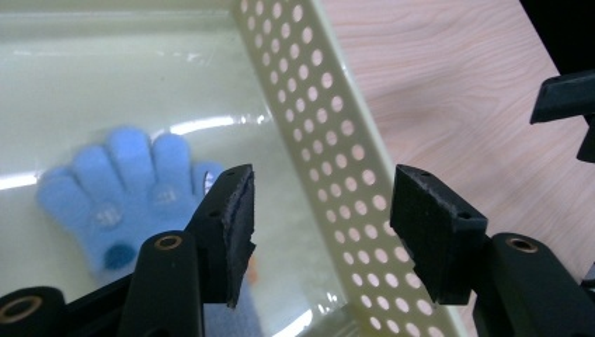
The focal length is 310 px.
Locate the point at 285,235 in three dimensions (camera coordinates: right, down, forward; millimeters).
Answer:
(-8, 46, 213)

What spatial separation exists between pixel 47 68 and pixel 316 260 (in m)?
0.206

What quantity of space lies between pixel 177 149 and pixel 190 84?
5.5 cm

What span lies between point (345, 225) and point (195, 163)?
0.333 feet

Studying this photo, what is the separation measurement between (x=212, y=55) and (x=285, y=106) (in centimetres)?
6.8

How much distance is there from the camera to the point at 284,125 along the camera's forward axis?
0.733ft

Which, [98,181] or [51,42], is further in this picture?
[51,42]

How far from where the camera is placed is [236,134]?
0.711ft

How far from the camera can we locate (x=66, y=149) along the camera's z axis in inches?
6.70

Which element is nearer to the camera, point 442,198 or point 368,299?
point 442,198

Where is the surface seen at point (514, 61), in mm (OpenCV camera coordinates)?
(311, -155, 434)

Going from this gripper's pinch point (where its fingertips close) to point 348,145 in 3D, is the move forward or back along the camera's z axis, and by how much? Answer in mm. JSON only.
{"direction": "forward", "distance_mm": 63}

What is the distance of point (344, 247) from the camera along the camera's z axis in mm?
205

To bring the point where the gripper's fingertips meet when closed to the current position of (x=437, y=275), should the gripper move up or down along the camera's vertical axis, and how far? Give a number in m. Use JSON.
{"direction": "down", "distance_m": 0.019}

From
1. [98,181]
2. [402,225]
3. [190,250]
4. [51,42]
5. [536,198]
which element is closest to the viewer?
[190,250]

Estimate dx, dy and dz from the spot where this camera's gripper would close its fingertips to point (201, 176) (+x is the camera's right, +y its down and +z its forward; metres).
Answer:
(-0.067, -0.003, 0.067)

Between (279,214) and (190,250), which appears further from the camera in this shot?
(279,214)

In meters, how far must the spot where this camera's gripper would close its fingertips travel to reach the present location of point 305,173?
0.105

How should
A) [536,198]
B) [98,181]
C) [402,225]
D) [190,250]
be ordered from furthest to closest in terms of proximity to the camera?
1. [536,198]
2. [98,181]
3. [402,225]
4. [190,250]

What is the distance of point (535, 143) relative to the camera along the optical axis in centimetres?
39.6

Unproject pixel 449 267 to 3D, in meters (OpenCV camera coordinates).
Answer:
(0.036, 0.023, 0.072)

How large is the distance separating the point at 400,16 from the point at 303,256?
0.954 ft

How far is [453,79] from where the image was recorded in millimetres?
356

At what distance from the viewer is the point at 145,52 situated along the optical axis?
8.04 inches

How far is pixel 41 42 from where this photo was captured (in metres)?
0.179

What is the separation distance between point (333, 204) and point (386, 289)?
61 mm

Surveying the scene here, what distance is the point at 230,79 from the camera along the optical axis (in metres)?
0.226
